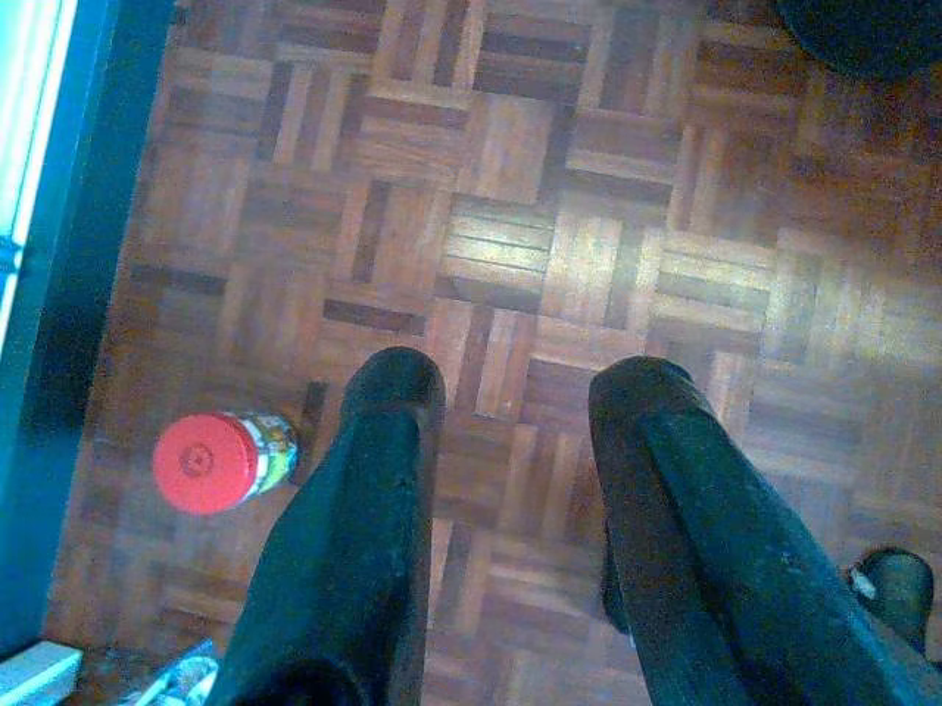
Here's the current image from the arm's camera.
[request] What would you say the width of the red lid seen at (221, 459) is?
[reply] 93mm
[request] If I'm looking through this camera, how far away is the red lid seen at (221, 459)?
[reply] 573mm
